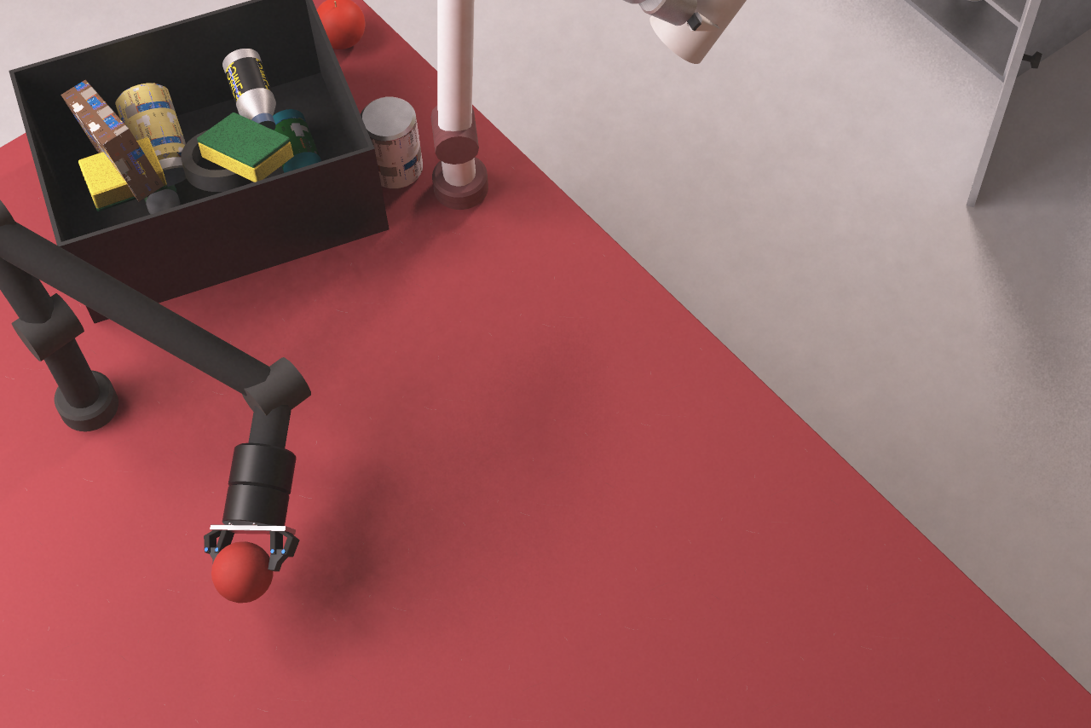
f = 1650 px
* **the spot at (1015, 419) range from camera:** 2.73 metres
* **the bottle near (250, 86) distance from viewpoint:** 2.14 metres
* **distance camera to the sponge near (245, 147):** 2.07 metres
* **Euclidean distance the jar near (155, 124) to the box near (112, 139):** 0.13 metres
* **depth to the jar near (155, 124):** 2.14 metres
